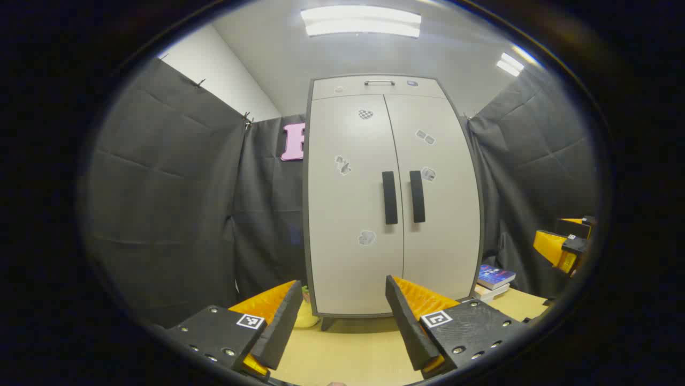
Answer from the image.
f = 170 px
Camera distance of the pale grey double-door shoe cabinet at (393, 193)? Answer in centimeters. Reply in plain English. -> The pale grey double-door shoe cabinet at (393, 193) sits 44.0 centimeters from the camera.
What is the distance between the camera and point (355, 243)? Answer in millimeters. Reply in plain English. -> The depth of point (355, 243) is 466 millimeters.
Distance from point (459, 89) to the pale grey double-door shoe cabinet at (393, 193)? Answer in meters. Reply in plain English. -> As the crow flies, the pale grey double-door shoe cabinet at (393, 193) to point (459, 89) is 2.881 meters.
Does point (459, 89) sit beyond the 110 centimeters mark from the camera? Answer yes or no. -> yes
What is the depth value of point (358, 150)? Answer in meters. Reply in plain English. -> The z-distance from the camera to point (358, 150) is 0.510 meters.
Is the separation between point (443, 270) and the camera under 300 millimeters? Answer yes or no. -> no
